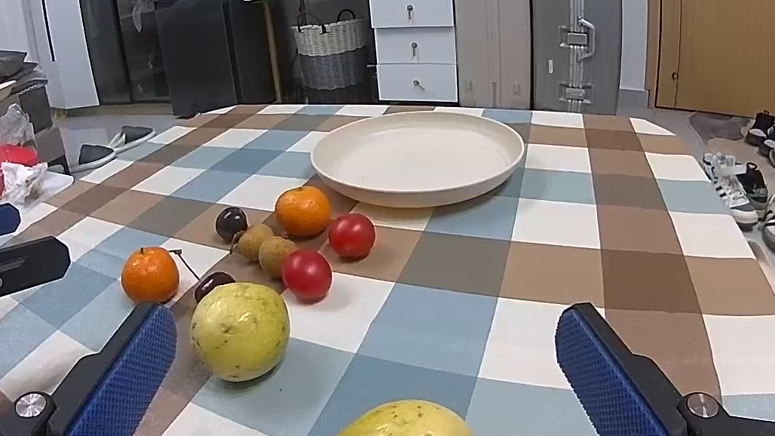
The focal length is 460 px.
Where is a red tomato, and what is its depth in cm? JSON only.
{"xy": [304, 271], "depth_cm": 26.6}
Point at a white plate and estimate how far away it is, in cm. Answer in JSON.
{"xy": [396, 158], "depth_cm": 45.6}
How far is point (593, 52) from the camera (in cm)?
151.0
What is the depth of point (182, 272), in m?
0.312
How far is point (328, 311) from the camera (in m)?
0.266
